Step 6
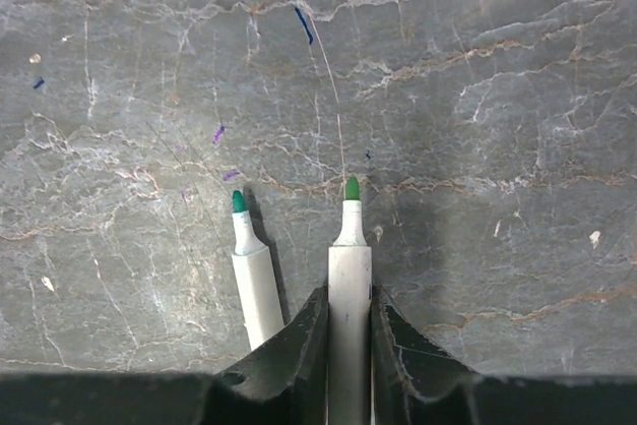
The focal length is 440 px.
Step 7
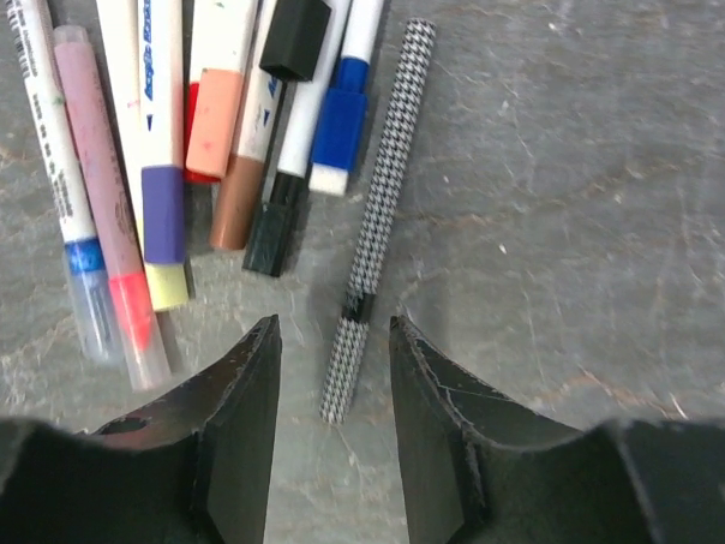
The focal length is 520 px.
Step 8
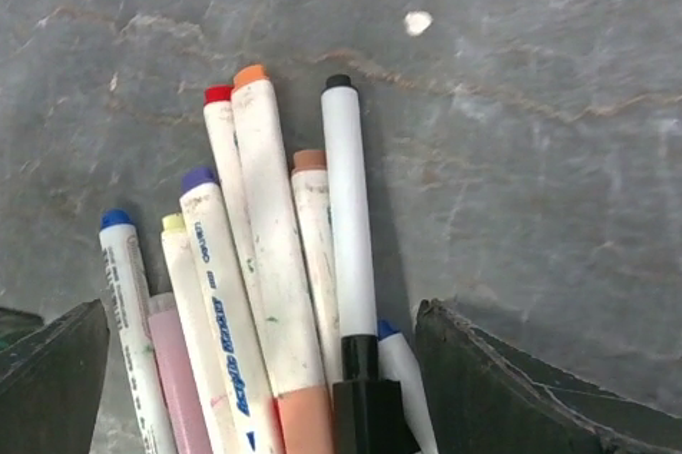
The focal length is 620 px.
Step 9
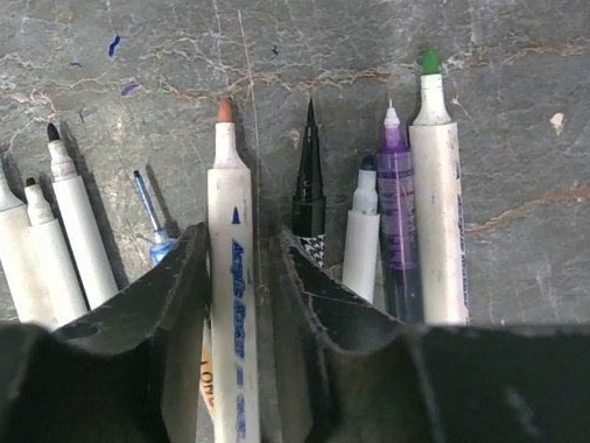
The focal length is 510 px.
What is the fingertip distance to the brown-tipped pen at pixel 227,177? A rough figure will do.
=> Around 2 cm, I'd say.
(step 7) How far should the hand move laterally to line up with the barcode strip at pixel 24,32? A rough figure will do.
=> Maybe 10 cm left.
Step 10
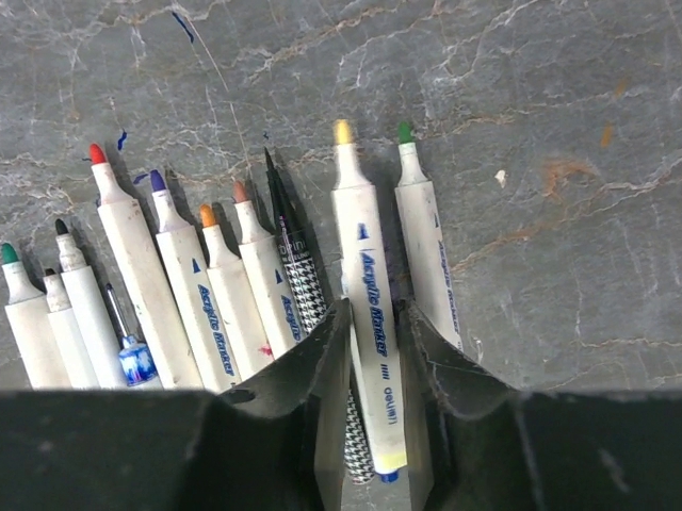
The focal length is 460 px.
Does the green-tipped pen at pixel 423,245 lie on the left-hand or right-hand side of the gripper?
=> Looks like right.
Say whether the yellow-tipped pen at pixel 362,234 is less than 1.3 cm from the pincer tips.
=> No.
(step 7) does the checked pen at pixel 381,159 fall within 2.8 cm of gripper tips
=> No.
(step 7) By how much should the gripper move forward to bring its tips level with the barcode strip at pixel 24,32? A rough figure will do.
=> About 8 cm along the axis.
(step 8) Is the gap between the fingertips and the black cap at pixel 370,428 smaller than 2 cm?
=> No.
